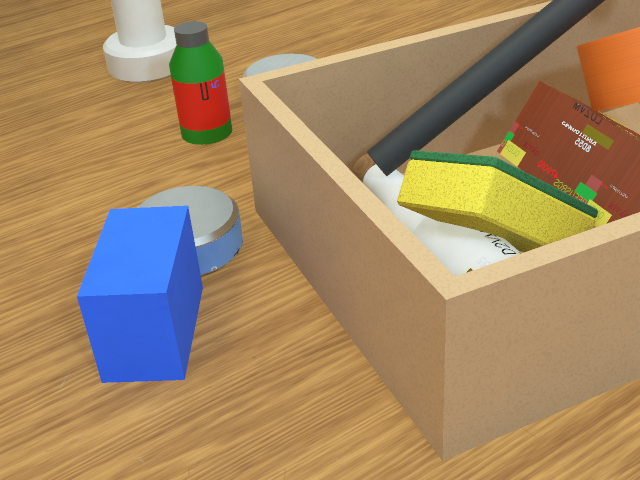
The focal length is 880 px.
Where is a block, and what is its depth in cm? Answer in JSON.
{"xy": [142, 295], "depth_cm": 53.6}
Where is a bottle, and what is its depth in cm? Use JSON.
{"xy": [199, 86], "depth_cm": 80.1}
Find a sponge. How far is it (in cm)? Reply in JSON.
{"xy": [492, 199], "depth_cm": 52.4}
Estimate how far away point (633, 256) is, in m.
0.486
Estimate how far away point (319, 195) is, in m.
0.572
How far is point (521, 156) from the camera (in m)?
0.662
